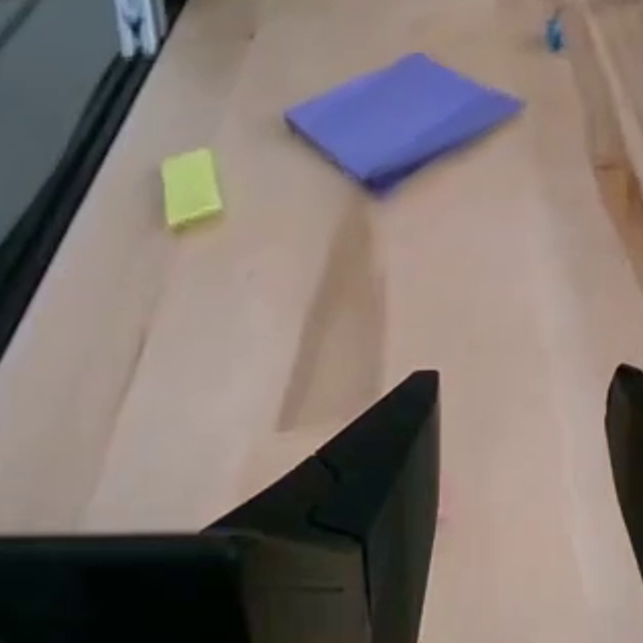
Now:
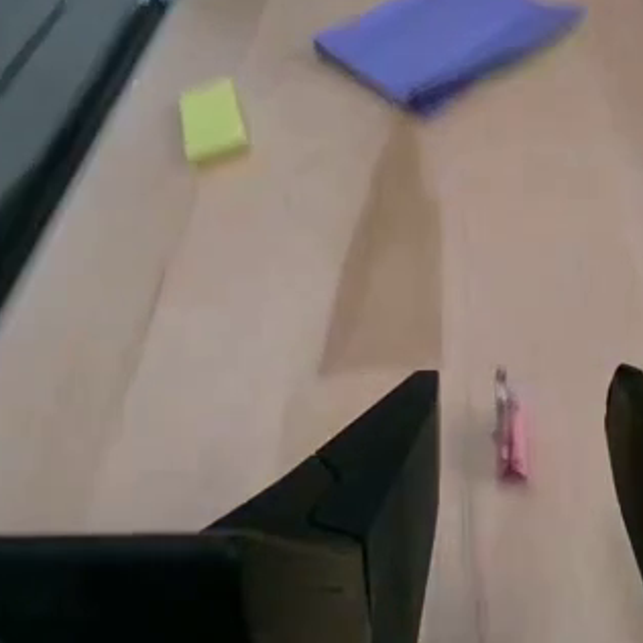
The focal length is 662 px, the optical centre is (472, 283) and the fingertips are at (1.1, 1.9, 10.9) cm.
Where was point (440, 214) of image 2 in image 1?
[386, 290]
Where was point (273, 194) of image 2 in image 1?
[243, 262]
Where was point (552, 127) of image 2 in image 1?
[486, 213]
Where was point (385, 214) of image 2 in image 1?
[339, 286]
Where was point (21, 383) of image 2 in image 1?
[23, 420]
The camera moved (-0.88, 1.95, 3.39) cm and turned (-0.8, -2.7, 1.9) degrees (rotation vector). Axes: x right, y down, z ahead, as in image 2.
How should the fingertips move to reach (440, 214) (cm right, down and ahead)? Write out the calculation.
Match in image 1: (386, 290)
Lens distortion: small
Corrected for the turn = (386, 290) rotated by (0.8, 2.7, -1.9) degrees = (418, 283)
Parallax in y = 283 - 214 = 69 px
Pixels from centre = 283 - 283 = 0 px
Depth = (focal length × move down - pixels from centre × move ahead) / parallax = (662 × 1.95 - 0 × 3.39) / 69 = (1290.9 - 0) / 69 = 1290.9 / 69 = 18.7 cm
Right of the camera = (x - centre x) × depth / focal length = (440 - 472) × 18.7 / 662 = -0.9 cm
Down from the camera = (y - centre y) × depth / focal length = (214 - 283) × 18.7 / 662 = -1.9 cm
Offset = (right, down, depth) - fingertips = (-0.9, -1.9, 18.7) - (1.1, 1.9, 10.9) = (-2.0, -3.8, 7.8) cm
Would the fingertips close on that exact spot? no
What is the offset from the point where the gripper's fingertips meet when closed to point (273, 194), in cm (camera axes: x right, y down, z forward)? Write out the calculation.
Match in image 1: (243, 262)
Lens distortion: small
Corrected for the turn = (243, 262) rotated by (0.8, 2.7, -1.9) degrees = (277, 260)
Parallax in y = 260 - 194 = 66 px
Pixels from centre = 260 - 283 = -23 px
Depth = (focal length × move down - pixels from centre × move ahead) / parallax = (662 × 1.95 - (-23) × 3.39) / 66 = (1290.9 - (-77.97)) / 66 = 1368.87 / 66 = 20.7 cm
Right of the camera = (x - centre x) × depth / focal length = (273 - 472) × 20.7 / 662 = -6.2 cm
Down from the camera = (y - centre y) × depth / focal length = (194 - 283) × 20.7 / 662 = -2.8 cm
Offset = (right, down, depth) - fingertips = (-6.2, -2.8, 20.7) - (1.1, 1.9, 10.9) = (-7.3, -4.7, 9.8) cm
Would the fingertips close on that exact spot? no
